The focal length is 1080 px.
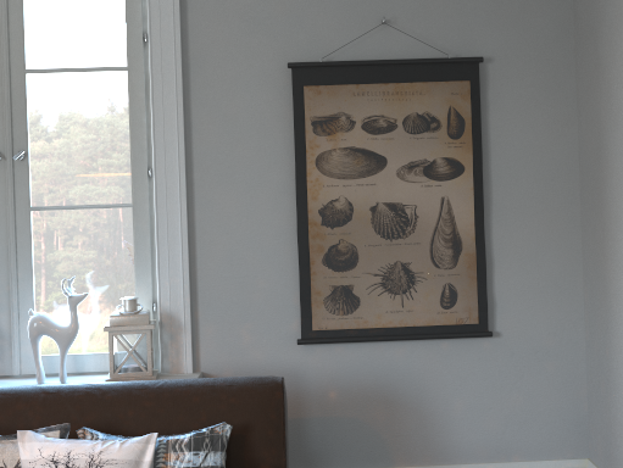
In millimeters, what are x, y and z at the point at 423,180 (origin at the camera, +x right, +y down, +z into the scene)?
(453, -214, 4346)

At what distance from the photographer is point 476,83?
4.33 meters

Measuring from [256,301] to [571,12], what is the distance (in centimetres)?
174

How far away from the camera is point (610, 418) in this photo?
4.05 meters

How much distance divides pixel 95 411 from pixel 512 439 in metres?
1.70

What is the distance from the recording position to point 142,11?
4.42 metres

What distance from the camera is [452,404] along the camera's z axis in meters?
4.41

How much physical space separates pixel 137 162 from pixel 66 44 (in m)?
0.56

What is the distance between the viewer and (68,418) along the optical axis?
3.80 m

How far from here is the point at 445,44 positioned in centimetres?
437

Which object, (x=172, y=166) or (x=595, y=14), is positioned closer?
(x=595, y=14)

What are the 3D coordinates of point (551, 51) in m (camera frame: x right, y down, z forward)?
(0.98, -0.75, 4.37)

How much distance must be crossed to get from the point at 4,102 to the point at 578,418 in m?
2.67

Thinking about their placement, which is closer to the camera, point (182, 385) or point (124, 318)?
point (182, 385)

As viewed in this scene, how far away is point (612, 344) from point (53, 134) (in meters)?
2.36

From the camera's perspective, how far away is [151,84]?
437 cm

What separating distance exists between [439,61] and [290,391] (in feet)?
4.81

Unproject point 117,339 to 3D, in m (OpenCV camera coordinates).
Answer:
(-0.75, 0.41, 4.23)

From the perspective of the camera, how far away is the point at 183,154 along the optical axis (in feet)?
14.3

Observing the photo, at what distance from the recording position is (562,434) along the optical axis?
4406mm

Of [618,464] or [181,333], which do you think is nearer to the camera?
[618,464]
